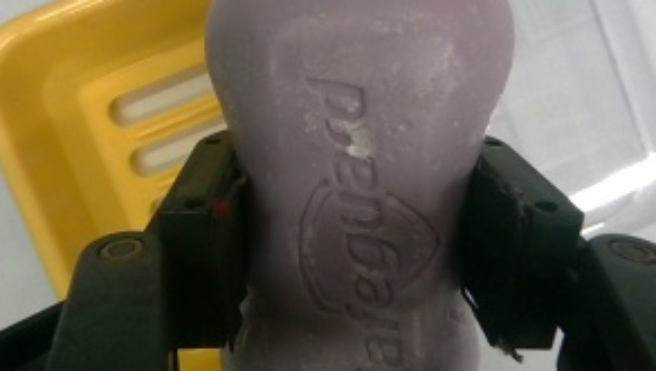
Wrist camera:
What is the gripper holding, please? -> A pale purple bar of soap
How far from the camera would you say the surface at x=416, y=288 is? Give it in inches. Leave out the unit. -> 3.2
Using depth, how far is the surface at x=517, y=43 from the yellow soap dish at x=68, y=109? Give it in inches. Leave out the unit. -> 5.8
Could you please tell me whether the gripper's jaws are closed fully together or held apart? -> The gripper's jaws are held apart, with an object between them.
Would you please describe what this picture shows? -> A dark gripper holds a pale purple Safeguard soap bar, with a slotted yellow tray and a clear plastic item behind it.
